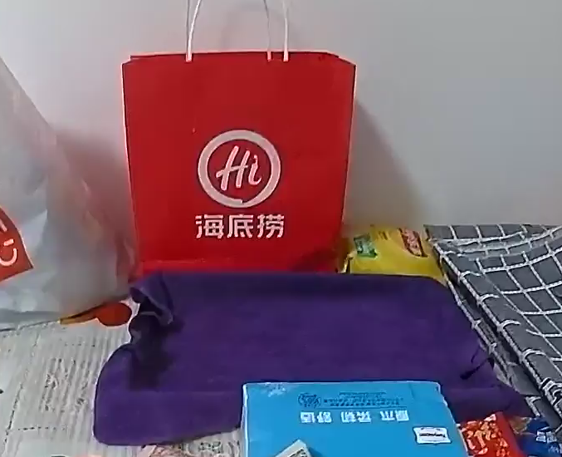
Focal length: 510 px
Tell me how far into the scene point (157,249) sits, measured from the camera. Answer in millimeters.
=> It's about 559 mm away.
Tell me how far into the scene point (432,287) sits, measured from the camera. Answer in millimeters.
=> It's about 574 mm away.
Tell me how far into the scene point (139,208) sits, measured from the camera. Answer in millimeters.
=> It's about 536 mm away.
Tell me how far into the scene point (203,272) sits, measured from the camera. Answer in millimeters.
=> It's about 563 mm away.
